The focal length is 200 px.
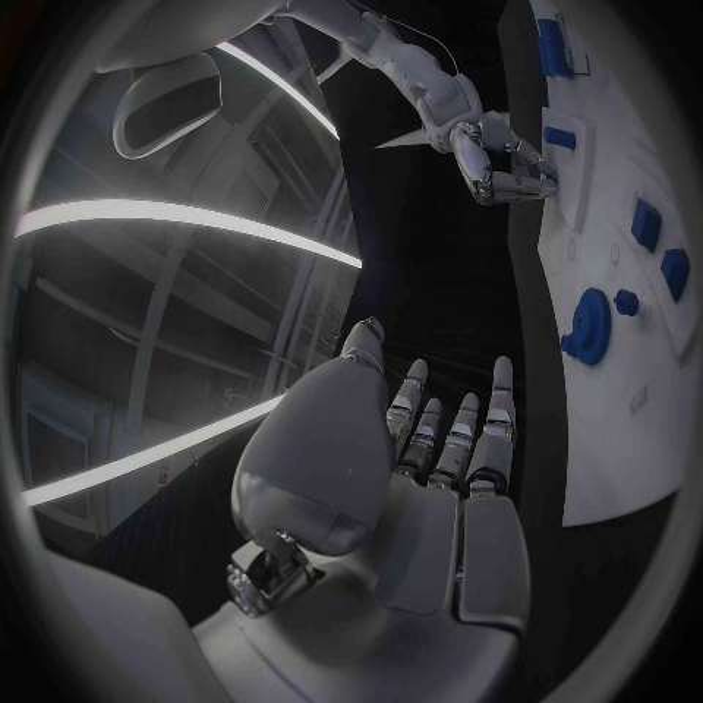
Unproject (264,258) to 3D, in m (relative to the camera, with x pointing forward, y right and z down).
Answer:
(2.355, -1.181, -1.012)

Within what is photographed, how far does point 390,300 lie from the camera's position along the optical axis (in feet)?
5.300

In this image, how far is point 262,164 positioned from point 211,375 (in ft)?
7.315

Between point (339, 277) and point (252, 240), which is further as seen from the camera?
point (339, 277)

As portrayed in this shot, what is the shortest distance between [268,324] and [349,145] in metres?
2.024

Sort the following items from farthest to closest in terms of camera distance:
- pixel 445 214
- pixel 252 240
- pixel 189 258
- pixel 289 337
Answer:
pixel 289 337 > pixel 252 240 > pixel 189 258 > pixel 445 214

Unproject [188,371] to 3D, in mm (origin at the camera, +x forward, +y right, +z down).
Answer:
(1758, -1853, 160)

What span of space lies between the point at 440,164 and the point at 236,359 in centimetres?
261.4

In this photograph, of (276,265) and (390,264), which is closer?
(390,264)

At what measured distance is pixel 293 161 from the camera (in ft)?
7.460

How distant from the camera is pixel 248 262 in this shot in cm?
217.8

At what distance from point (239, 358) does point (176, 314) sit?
894mm

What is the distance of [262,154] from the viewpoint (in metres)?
1.919

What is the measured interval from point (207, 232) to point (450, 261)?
96.95 inches

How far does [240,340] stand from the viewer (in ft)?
7.411

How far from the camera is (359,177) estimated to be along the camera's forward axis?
1368 millimetres

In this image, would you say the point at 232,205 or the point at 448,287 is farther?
the point at 232,205

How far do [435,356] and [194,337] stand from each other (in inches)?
93.65

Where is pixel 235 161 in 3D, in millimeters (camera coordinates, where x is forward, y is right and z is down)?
(1665, -1394, -1812)

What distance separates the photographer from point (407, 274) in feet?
5.306

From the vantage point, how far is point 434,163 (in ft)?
3.378

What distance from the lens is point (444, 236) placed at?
1.322 meters

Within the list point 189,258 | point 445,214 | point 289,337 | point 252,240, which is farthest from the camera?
point 289,337
